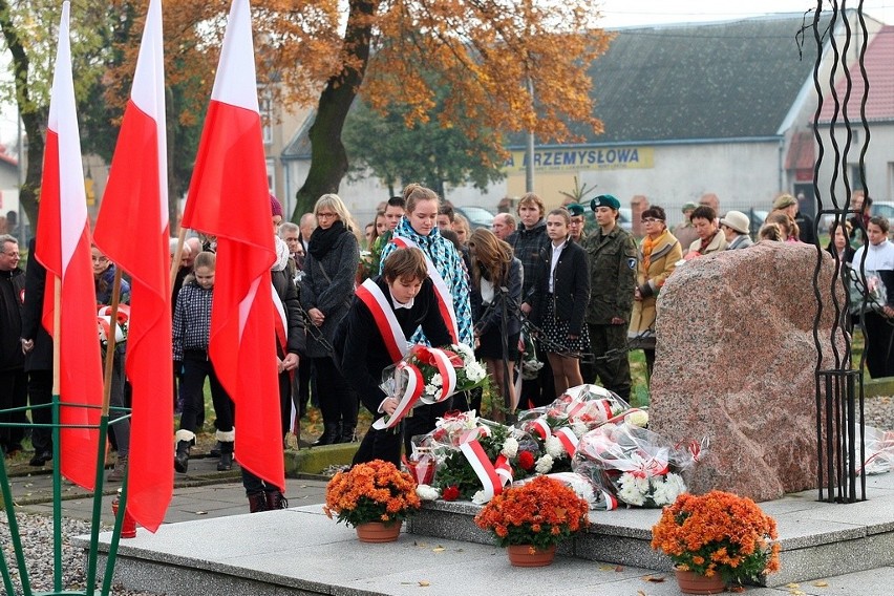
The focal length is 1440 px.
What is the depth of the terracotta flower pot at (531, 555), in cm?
653.9
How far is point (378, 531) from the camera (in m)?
7.242
